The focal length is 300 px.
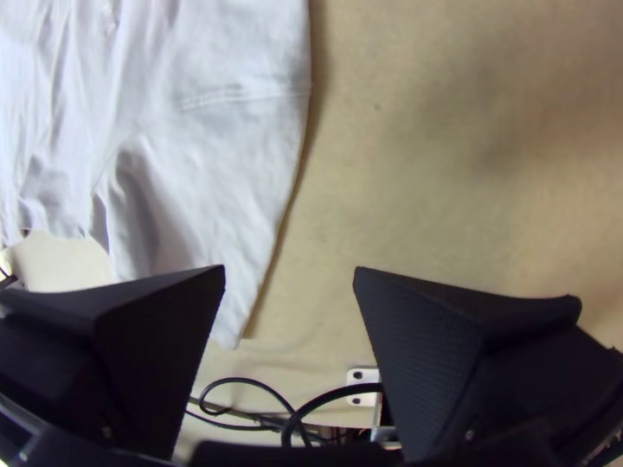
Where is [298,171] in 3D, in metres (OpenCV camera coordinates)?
(-0.007, -0.034, 0.160)

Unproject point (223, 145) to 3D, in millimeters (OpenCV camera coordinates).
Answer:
(-50, -50, 160)

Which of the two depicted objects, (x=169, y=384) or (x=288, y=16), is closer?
(x=169, y=384)

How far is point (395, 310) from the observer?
87mm

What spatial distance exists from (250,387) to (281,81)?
0.848ft

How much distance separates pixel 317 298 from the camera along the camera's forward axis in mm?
193

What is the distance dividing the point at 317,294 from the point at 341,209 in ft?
0.199

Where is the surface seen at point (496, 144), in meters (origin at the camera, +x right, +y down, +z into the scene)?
(0.099, -0.043, 0.130)

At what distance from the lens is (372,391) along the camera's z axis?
20.3cm

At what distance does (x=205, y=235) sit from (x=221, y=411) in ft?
0.765

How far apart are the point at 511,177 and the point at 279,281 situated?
156 mm

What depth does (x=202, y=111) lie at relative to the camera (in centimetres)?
15.4

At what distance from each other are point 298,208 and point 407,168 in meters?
0.065

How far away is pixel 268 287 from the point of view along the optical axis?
19.8cm

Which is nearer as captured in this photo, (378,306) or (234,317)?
(378,306)

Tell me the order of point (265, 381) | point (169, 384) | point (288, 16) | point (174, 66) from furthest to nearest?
1. point (265, 381)
2. point (174, 66)
3. point (288, 16)
4. point (169, 384)

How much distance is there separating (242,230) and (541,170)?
0.184m

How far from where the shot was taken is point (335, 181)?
0.158 m

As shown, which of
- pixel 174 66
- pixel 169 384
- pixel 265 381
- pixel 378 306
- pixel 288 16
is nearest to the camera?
pixel 169 384

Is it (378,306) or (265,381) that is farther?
(265,381)

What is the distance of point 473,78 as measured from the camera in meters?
0.119

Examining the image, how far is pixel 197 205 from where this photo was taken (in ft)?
0.596

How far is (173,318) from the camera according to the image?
0.075 m
